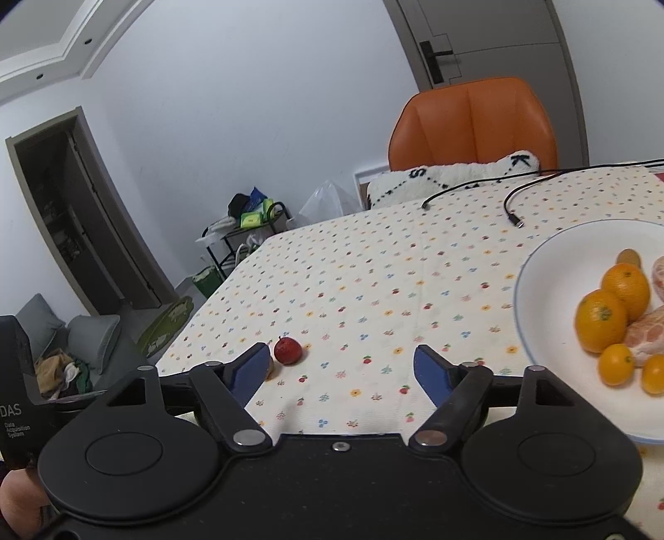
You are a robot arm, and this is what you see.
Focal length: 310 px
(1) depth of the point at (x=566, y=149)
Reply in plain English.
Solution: In this image, the depth of the point at (x=566, y=149) is roughly 124.8 centimetres.
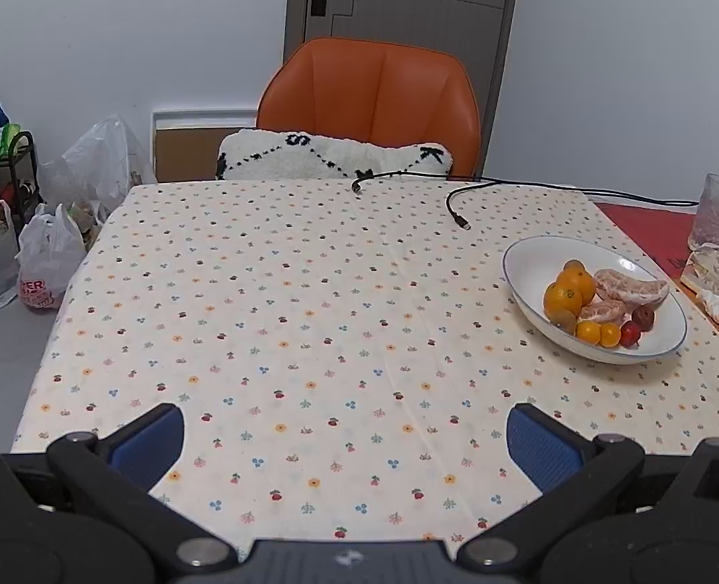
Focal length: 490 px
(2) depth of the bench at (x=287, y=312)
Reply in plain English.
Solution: In this image, the depth of the bench at (x=287, y=312) is roughly 43.2 centimetres.
